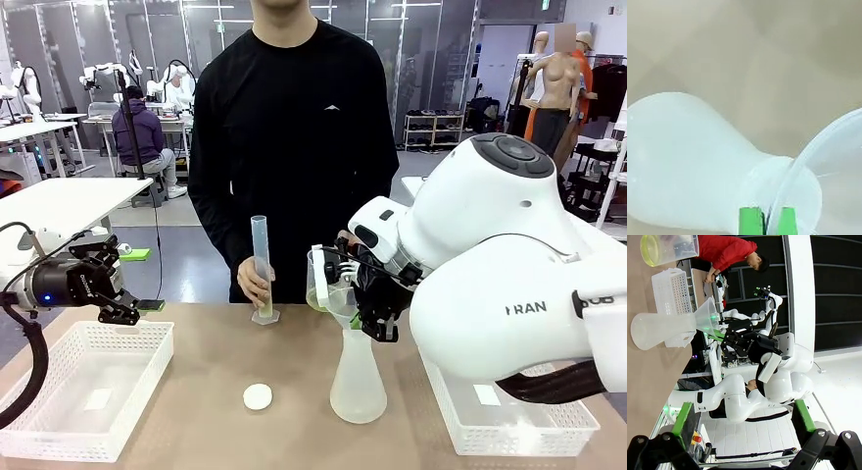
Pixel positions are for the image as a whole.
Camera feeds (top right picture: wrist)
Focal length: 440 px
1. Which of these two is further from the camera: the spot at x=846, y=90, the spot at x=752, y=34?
spot at x=846, y=90
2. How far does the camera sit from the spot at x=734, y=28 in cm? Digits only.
36.3
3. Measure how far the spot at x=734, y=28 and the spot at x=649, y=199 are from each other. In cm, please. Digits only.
15.6
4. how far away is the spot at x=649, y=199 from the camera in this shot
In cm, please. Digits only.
33.7
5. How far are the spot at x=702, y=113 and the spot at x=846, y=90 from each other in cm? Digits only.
15.7
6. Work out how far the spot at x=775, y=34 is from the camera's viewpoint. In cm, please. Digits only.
38.3
